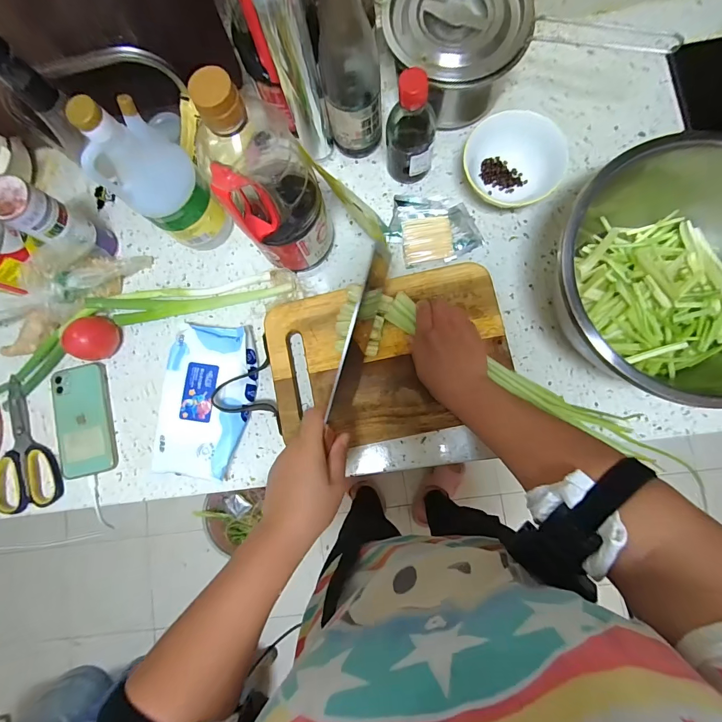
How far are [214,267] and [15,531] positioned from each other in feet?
4.192

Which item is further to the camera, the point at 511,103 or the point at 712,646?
the point at 511,103

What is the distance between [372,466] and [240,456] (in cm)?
17.7

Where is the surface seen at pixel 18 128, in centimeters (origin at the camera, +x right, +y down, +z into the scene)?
(-45.8, -31.1, 49.4)

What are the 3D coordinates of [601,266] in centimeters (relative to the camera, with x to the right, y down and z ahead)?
(30.2, -11.9, 46.5)

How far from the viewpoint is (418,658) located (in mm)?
201

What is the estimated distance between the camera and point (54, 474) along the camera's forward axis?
511 mm

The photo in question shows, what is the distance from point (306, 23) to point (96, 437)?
0.551m

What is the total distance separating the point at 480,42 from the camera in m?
0.437

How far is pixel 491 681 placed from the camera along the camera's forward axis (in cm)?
18.0

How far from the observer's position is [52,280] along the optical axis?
473mm

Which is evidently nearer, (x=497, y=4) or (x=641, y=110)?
(x=497, y=4)

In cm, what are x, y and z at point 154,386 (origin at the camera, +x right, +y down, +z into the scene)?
(-28.5, 3.6, 51.2)

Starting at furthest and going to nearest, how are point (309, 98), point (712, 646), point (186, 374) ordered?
point (186, 374) → point (309, 98) → point (712, 646)

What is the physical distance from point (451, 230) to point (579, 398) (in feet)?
0.901

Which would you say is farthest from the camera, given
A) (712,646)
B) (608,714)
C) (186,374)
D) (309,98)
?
(186,374)

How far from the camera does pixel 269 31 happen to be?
34.9cm

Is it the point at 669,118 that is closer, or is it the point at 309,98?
the point at 309,98

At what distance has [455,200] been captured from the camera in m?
0.509

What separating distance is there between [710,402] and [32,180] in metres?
0.912

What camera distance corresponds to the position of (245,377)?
48.6 cm

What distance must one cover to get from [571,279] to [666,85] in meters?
0.379

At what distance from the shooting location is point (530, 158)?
47.9 cm
